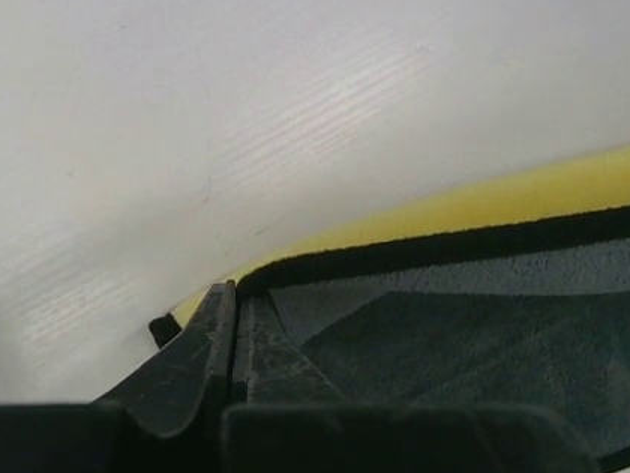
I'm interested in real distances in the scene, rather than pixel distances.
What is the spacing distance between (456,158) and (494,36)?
0.211 ft

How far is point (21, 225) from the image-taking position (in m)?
0.236

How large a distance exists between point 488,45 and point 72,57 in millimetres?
196

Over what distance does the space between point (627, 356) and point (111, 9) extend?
29.6 cm

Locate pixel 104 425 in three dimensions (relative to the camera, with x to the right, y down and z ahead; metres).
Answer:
(-0.013, 0.012, 0.036)

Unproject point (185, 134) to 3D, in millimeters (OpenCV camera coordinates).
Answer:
(-57, -45, 255)

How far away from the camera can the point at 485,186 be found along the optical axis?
28.8 cm

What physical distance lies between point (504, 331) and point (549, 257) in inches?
1.65

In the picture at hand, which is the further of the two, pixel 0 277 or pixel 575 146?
pixel 575 146

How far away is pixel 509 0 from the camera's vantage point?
29.7 cm

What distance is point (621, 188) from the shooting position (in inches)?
11.55

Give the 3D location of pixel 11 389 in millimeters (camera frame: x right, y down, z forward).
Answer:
(-126, 64, 233)

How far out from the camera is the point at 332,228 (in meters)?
0.270

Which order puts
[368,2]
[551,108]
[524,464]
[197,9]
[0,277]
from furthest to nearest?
[551,108] > [368,2] > [197,9] > [0,277] > [524,464]

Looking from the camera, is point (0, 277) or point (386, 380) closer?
point (0, 277)

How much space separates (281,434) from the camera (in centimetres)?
3.3

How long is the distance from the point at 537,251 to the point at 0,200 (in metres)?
0.233

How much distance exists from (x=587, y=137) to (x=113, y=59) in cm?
23.2

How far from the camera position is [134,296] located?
247 millimetres

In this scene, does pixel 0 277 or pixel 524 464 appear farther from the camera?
pixel 0 277

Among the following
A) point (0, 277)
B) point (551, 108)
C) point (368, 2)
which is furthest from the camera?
point (551, 108)

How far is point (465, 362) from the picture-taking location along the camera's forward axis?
11.14 inches

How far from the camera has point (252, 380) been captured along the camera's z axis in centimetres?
8.5
